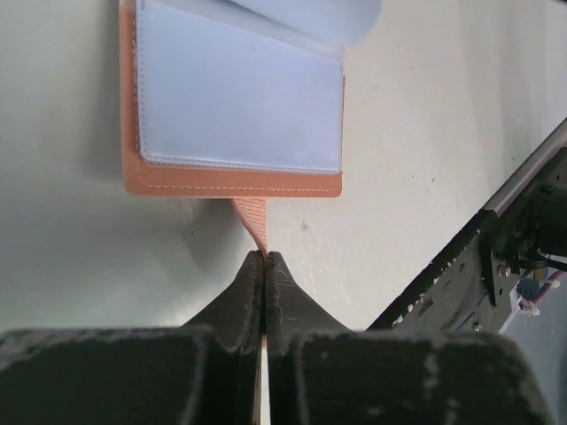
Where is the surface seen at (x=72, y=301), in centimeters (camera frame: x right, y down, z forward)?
(-7.1, 3.0, 12.5)

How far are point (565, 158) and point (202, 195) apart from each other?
41.7cm

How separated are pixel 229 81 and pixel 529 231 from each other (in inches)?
13.03

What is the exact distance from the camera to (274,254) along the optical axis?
13.9 cm

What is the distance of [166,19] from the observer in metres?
0.116

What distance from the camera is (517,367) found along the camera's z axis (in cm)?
3.2

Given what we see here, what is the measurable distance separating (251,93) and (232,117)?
0.040 feet

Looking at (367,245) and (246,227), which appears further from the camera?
(367,245)

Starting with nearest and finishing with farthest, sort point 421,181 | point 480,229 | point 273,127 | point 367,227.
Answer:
point 273,127 → point 367,227 → point 421,181 → point 480,229

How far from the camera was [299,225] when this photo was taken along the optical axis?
187 millimetres

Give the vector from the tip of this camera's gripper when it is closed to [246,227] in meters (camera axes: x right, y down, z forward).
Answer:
(-0.008, -0.012, 0.004)

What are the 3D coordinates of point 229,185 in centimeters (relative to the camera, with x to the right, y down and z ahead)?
(-1.9, -1.0, 13.6)

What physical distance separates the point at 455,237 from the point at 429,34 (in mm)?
150

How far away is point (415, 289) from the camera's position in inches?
10.46

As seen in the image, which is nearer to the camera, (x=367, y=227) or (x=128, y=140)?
(x=128, y=140)

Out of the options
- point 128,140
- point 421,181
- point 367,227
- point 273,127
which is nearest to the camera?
point 128,140

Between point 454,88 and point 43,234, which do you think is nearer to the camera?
point 43,234

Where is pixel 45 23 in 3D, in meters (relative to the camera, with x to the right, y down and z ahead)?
(-0.071, -0.056, 0.110)

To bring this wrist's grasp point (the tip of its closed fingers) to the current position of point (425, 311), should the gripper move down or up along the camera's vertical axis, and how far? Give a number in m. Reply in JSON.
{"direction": "down", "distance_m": 0.052}

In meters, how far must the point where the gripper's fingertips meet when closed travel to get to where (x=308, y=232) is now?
0.048

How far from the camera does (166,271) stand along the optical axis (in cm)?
14.6

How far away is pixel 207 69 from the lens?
0.414 ft

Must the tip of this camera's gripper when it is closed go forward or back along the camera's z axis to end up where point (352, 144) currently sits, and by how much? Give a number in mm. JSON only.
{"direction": "forward", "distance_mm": 54}

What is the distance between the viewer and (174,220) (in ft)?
0.474

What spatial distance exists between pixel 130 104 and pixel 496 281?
0.326 meters

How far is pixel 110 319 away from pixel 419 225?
0.199 m

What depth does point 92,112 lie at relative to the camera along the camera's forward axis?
0.121 meters
